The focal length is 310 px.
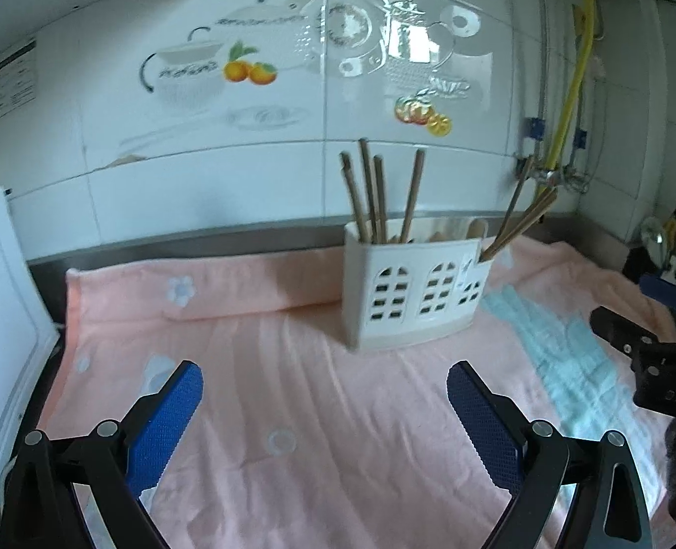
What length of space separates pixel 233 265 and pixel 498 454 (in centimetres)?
36.9

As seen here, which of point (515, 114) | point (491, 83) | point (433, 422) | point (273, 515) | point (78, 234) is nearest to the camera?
point (273, 515)

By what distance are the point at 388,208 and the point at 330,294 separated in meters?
0.16

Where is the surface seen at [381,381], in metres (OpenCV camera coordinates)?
(0.049, 0.118, 0.321)

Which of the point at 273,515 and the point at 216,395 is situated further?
the point at 216,395

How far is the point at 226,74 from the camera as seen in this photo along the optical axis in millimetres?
291

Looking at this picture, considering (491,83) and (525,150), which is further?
(525,150)

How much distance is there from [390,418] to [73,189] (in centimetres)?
48.9

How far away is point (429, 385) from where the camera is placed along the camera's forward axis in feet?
1.04

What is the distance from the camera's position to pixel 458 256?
1.056 feet

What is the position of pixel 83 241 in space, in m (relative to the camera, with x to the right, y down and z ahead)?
(-0.369, -0.050, 0.328)

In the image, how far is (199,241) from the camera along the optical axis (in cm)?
36.9

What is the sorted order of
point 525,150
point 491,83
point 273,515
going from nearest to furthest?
point 273,515 < point 491,83 < point 525,150

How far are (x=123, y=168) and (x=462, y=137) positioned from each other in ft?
1.62

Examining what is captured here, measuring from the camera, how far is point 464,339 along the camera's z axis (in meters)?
0.38

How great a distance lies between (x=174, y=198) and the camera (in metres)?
0.35

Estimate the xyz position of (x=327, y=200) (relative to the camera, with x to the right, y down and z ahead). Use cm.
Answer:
(-1.4, -10.3, 41.7)

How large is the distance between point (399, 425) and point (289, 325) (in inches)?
7.62

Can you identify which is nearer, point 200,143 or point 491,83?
point 200,143

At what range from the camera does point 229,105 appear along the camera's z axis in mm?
313

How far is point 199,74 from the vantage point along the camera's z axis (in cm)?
28.1

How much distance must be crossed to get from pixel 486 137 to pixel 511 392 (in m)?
0.39

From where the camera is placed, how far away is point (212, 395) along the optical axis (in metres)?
0.29
